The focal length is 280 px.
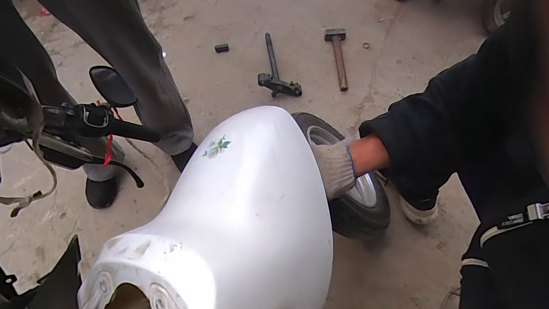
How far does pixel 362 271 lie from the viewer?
2.580 feet

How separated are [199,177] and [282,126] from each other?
0.477 ft

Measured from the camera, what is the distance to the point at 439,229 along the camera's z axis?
33.08 inches

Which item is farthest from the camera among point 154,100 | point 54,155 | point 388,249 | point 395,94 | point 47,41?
point 47,41

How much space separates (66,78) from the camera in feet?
4.439

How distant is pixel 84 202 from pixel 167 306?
0.955 meters

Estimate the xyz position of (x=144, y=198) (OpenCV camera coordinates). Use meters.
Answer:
(-0.447, 0.152, 0.950)

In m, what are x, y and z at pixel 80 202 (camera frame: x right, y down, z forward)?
(-0.693, 0.170, 0.993)

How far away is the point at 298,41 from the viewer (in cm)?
136.3

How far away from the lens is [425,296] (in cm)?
75.4

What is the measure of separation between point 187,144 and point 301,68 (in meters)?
0.597

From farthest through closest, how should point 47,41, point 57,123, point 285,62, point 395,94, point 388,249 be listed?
point 47,41 > point 285,62 > point 395,94 > point 388,249 > point 57,123

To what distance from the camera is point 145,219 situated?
3.052 feet

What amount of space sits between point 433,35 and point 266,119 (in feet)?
3.933

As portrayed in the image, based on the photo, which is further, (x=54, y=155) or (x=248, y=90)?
(x=248, y=90)

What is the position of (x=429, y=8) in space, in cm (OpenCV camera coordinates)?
(78.2, -73.4, 139.7)

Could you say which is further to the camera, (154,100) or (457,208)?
(457,208)

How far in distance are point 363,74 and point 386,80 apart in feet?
0.326

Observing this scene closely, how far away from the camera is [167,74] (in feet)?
2.537

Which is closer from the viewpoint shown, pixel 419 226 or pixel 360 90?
pixel 419 226

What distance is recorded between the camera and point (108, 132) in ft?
1.736

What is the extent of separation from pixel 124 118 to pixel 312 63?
823 mm

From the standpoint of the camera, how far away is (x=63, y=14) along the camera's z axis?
0.505 meters
